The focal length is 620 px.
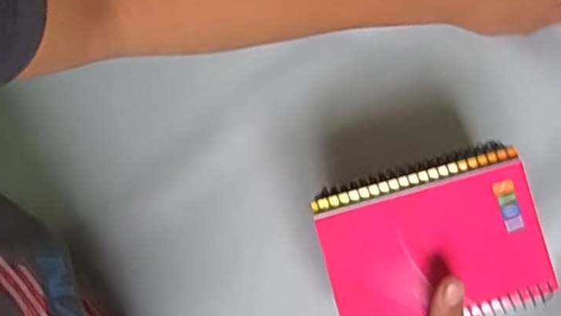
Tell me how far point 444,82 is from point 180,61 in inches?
7.66

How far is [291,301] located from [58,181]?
181mm

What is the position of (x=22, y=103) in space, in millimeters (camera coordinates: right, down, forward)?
(-171, -38, 449)

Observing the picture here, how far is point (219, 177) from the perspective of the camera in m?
0.470

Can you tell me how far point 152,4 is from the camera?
324 millimetres

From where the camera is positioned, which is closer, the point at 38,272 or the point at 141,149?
the point at 38,272

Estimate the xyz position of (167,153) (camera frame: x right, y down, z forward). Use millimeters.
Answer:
(-80, -4, 470)

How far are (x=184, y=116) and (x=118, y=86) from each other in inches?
1.93

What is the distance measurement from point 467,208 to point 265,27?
0.525ft

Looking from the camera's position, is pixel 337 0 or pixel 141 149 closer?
pixel 337 0

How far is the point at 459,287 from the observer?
34.2 centimetres

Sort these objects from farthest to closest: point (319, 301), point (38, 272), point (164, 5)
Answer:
point (319, 301)
point (164, 5)
point (38, 272)

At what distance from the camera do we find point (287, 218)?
46.4 cm

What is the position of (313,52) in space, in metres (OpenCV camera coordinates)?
(0.025, -0.078, 0.463)

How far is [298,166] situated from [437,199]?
0.130 metres

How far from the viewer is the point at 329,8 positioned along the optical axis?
35.8 centimetres

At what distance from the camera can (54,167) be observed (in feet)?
1.506

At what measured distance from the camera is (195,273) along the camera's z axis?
0.459 metres

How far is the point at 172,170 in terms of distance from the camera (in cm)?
47.0

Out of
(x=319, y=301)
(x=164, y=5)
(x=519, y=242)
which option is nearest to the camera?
(x=164, y=5)

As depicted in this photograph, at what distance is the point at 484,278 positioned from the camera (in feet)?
1.197

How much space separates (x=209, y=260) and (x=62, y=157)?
0.405 feet

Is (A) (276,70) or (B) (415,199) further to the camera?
(A) (276,70)
